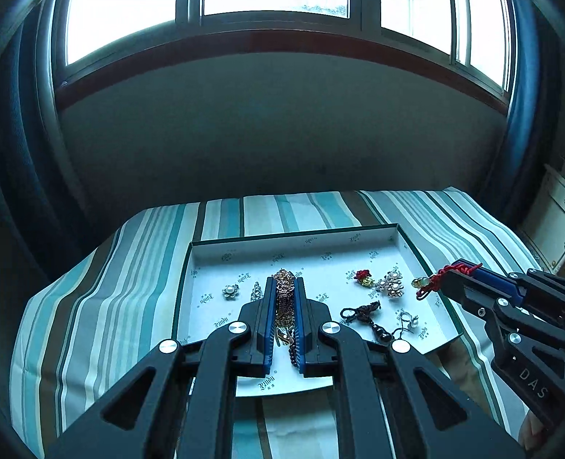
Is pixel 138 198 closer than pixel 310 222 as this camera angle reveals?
No

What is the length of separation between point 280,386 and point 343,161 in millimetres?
688

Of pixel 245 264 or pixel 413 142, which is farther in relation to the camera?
pixel 413 142

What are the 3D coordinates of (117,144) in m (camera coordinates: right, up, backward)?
(-0.515, 0.266, -0.520)

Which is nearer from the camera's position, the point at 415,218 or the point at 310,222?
the point at 310,222

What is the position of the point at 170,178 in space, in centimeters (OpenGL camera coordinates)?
(-35.9, 16.2, -64.4)

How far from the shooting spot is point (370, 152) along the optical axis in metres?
0.705

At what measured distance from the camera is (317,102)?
1.880 feet

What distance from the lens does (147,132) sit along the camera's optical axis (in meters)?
0.528

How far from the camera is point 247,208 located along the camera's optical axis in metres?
0.444

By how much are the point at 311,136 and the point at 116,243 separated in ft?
1.986

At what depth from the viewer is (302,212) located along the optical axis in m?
0.419

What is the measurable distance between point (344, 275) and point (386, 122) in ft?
1.982

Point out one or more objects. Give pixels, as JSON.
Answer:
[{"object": "gold chain", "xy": [283, 300]}]

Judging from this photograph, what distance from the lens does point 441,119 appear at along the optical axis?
63.7cm

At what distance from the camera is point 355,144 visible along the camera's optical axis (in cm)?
67.9

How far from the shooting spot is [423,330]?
0.227m

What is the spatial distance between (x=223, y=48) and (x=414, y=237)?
0.640m
